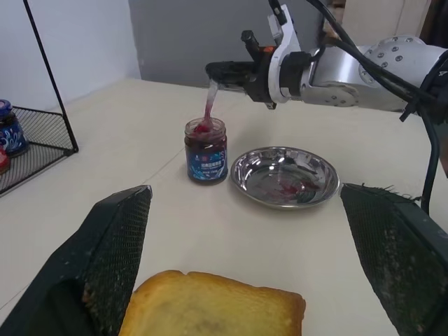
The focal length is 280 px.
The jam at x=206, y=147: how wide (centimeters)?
5.2 cm
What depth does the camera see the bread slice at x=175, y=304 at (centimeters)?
21.5 cm
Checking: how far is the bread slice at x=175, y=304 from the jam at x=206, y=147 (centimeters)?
18.5 cm
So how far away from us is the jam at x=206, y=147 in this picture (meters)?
0.343 m
